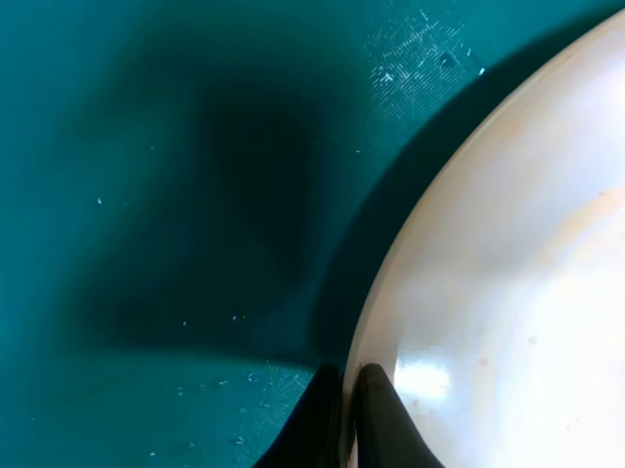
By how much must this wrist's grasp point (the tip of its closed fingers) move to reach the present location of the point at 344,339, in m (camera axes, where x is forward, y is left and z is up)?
(0.006, 0.000, 0.009)

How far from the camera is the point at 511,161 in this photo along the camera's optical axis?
8.7cm

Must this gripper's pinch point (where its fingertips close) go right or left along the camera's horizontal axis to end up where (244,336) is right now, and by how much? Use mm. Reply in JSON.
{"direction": "left", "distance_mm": 23}

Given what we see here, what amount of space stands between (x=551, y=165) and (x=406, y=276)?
0.040 metres

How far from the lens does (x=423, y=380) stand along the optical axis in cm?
9.9

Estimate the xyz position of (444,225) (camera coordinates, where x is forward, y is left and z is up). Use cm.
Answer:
(9.1, -2.9, 0.2)

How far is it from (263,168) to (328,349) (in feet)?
0.149

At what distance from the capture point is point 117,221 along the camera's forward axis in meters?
0.094

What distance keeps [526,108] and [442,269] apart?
39 mm

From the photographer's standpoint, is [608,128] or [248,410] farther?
[248,410]

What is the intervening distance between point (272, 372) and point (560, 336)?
7.1 cm

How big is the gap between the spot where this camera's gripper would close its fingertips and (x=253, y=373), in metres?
0.024

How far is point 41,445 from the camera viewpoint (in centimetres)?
10.9

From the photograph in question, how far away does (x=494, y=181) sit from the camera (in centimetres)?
8.9

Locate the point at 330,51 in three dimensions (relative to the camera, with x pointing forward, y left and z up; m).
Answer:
(0.085, -0.004, 0.037)

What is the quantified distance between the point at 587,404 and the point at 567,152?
0.066m

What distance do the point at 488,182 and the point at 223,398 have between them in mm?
81

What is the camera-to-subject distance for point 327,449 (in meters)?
0.062

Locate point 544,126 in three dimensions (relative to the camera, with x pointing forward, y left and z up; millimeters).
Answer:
(85, -49, 23)

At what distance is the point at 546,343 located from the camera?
98 millimetres

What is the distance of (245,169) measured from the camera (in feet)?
0.299

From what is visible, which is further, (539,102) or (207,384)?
(207,384)

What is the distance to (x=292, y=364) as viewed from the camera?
104 millimetres
